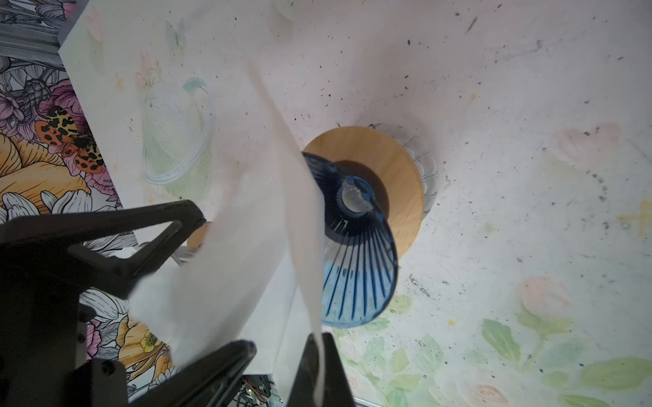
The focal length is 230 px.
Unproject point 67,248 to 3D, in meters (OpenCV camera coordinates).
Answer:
(-0.123, 0.015, 0.111)

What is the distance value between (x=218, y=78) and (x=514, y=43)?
1.089ft

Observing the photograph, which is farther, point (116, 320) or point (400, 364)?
point (116, 320)

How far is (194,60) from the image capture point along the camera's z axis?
0.332 m

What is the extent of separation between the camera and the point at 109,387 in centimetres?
11.1

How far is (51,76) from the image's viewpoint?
54.1 cm

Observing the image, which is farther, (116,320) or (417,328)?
(116,320)

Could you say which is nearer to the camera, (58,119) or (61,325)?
(61,325)

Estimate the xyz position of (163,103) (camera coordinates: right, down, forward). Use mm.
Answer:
(-268, -180, 392)

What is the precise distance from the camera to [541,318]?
0.224m

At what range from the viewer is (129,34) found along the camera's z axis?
0.379 m

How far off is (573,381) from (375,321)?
0.200 m

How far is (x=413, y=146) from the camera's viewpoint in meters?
0.232

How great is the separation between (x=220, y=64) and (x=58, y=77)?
1.838ft

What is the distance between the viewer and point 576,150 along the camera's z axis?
0.179m

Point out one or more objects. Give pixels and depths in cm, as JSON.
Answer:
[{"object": "round wooden collar", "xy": [395, 169], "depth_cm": 14.1}]

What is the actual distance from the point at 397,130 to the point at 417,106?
26 millimetres

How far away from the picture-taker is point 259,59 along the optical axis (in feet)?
0.927
